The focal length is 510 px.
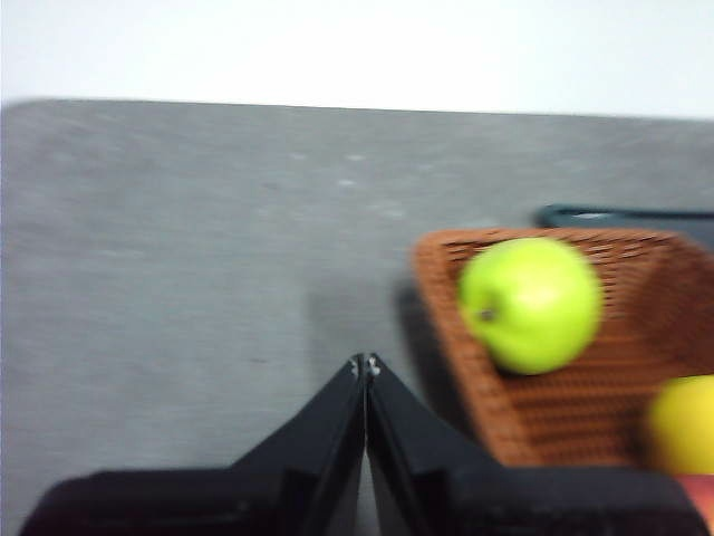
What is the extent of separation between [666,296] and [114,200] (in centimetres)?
43.3

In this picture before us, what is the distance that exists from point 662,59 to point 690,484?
770mm

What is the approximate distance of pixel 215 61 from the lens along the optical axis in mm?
661

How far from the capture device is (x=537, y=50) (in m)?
0.717

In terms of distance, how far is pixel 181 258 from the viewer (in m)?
0.375

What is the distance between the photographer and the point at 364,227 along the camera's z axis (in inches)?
17.39

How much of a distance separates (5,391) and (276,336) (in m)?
0.142

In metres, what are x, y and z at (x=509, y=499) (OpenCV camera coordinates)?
(0.015, 0.024, 0.053)

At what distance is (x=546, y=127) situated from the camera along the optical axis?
730 mm

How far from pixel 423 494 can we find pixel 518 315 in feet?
0.620

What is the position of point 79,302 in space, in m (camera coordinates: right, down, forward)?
(-0.182, 0.021, 0.324)

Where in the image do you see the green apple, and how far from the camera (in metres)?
[532,305], 0.244 metres

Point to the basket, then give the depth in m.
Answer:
(536,414), 0.261 m

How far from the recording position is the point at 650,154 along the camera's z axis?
671 millimetres

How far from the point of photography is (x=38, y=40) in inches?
24.27

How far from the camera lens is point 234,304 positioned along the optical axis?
1.102 ft

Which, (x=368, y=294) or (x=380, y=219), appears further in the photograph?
(x=380, y=219)

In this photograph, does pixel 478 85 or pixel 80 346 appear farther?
pixel 478 85
